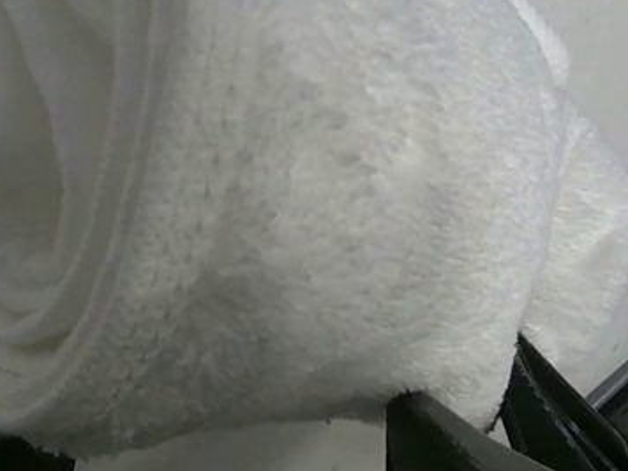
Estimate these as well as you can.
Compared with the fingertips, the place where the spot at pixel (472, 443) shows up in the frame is lower.
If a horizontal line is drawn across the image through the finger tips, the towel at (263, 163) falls above it.
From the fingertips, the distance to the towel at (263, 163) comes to 7 centimeters.
